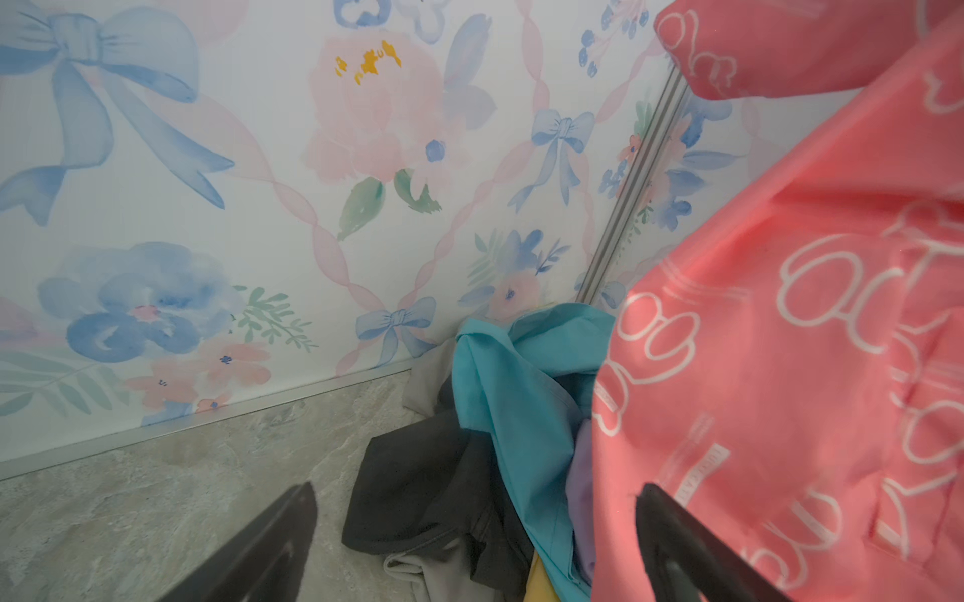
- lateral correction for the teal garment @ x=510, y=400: Right.
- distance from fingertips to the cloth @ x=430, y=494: 31.4 cm.
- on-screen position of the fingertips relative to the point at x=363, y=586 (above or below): Above.
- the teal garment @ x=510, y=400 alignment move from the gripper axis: Right: 4.2 cm; down: 15.9 cm.
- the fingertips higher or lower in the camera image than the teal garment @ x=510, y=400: Lower.
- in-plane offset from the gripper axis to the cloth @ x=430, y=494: Left: 4.6 cm; down: 24.9 cm.
